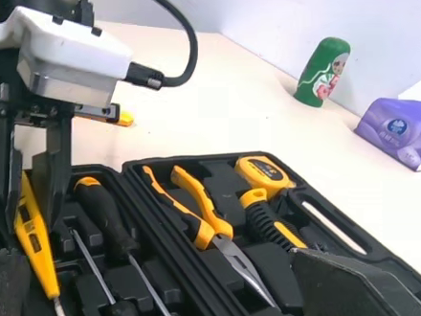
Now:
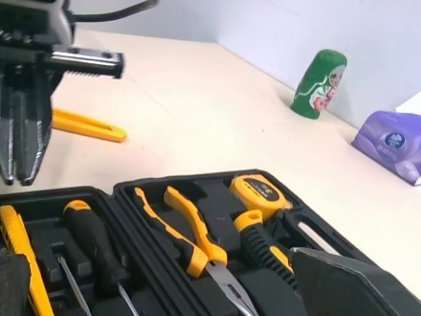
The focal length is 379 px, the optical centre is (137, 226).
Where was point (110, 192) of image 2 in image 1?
[119, 170]
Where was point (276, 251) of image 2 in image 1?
[280, 226]
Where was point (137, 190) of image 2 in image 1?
[145, 168]
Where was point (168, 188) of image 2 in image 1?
[175, 167]
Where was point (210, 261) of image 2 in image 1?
[217, 234]
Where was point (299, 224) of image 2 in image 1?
[302, 203]
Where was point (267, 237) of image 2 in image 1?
[271, 214]
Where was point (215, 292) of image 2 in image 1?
[222, 262]
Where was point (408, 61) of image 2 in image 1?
[411, 49]
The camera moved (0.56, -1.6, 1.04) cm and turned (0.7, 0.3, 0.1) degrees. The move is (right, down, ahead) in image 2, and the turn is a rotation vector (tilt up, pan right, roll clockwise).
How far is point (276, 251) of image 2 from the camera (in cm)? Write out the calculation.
Match in image 1: (280, 226)
Lens distortion: small
Corrected for the turn = (280, 226) rotated by (-0.7, -0.3, -0.1) degrees = (278, 230)
Shift in y = 230 - 251 = -21 px
Pixels from centre = 230 - 226 = 4 px
Depth = (focal length * move down - pixels from centre * move ahead) / shift = (379 * (-1.6) - 4 * 1.04) / (-21) = (-606.4 - 4.16) / (-21) = -610.56 / (-21) = 29.1 cm
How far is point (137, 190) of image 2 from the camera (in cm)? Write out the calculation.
Match in image 1: (145, 168)
Lens distortion: small
Corrected for the turn = (145, 168) rotated by (-0.7, -0.3, -0.1) degrees = (143, 173)
Shift in y = 173 - 190 = -17 px
Pixels from centre = 173 - 226 = -53 px
Depth = (focal length * move down - pixels from centre * move ahead) / shift = (379 * (-1.6) - (-53) * 1.04) / (-17) = (-606.4 - (-55.12)) / (-17) = -551.28 / (-17) = 32.4 cm
